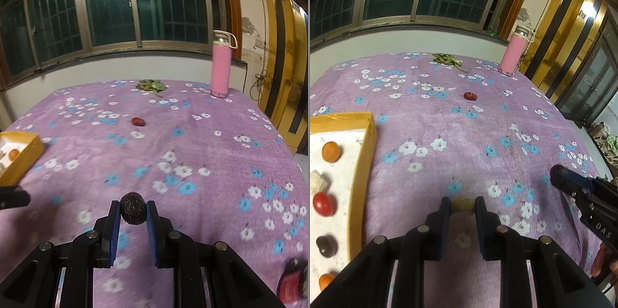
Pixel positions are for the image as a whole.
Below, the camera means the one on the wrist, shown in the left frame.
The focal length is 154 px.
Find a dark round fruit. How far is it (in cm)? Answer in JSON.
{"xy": [133, 209], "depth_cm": 10.8}
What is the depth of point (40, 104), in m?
0.539
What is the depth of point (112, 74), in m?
1.129
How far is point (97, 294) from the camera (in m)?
0.116
